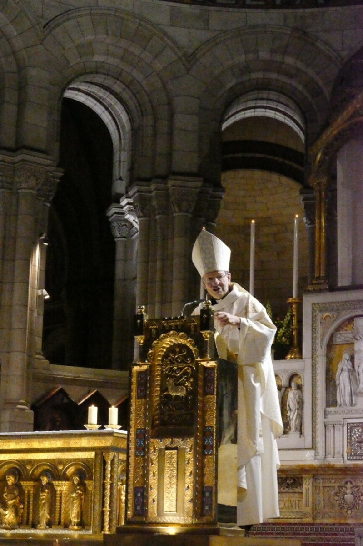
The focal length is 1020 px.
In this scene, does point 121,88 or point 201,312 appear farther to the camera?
point 121,88

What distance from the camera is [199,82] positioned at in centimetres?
1605

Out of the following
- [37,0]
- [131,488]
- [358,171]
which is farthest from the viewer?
[37,0]

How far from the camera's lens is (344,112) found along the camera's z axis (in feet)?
41.8

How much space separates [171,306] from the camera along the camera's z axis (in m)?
15.3

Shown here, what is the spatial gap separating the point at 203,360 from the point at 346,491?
524 cm

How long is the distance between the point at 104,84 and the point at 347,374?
7.33m

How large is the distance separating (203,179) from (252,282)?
15.7ft

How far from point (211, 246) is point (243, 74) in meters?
10.1

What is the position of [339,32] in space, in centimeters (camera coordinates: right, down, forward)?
(249, -377, 1600)

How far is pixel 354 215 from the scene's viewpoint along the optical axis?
41.4 feet

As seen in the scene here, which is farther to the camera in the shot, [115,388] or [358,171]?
[115,388]

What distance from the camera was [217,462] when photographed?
5.95 m

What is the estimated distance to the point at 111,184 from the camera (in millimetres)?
21234

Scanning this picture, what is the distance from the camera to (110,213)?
1719 centimetres

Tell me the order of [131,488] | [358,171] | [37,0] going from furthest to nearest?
[37,0], [358,171], [131,488]

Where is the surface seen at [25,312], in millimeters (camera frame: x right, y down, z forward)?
(-2199, 555, 14336)

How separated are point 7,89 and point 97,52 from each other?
163cm

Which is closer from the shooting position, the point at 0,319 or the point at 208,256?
the point at 208,256

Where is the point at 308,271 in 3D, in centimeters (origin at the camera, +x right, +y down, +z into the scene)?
(201, -2, 1603)

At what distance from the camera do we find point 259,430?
250 inches

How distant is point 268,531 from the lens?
1070cm

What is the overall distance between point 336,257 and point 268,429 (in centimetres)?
678
